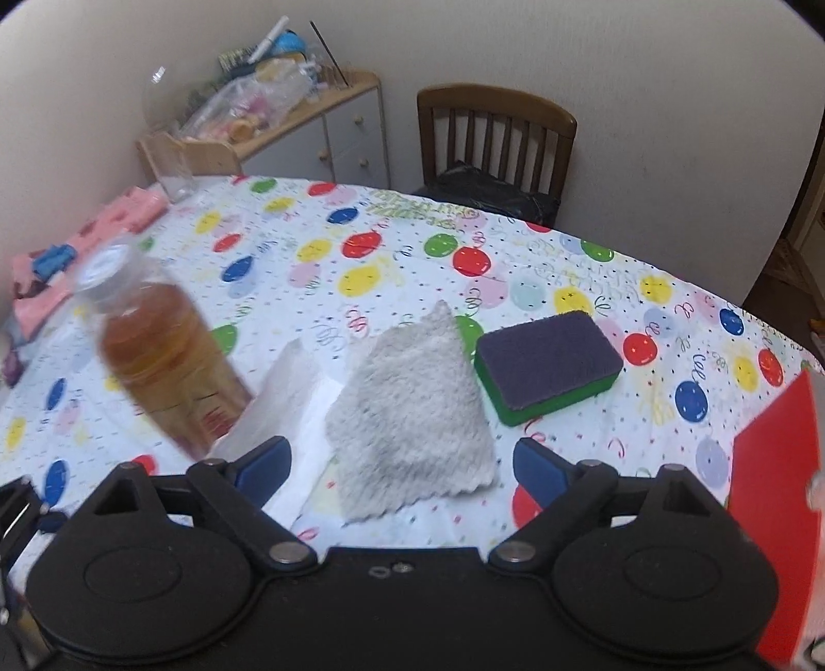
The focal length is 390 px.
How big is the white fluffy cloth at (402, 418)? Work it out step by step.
Actual span ≈ 12.1 cm
Edge pixels: (381, 334), (423, 498)
Span in pixels = √((423 - 381)² + (498 - 334)²) = 169 px
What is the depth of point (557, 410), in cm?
27.8
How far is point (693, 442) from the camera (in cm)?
24.7
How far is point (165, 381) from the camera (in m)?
0.167
